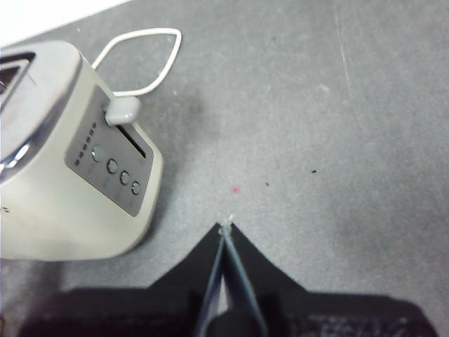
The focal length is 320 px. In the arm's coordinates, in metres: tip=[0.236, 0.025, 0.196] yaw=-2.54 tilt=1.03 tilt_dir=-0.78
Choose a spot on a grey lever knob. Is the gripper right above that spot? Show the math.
Grey lever knob: at (123, 109)
Where the gripper would land: (288, 317)
Gap right in the image ≈ -0.112 m
Gap up in the image ≈ 0.147 m
Image right, in the arm's axes = (cos(yaw), sin(yaw)) = (cos(-2.54), sin(-2.54)) = (-0.824, -0.566)
Image up, in the arm's axes = (-sin(yaw), cos(yaw)) = (0.566, -0.824)
Move = gap right * image right + gap up * image up = -0.112 * (-0.824, -0.566) + 0.147 * (0.566, -0.824) = (0.175, -0.058) m
Target = tip + move = (0.236, 0.025) + (0.175, -0.058) = (0.411, -0.033) m
Distance to move = sqrt(0.175^2 + (-0.058)^2) = 0.184 m
Lined up (within 0.02 m)? 0.184 >= 0.02, so no
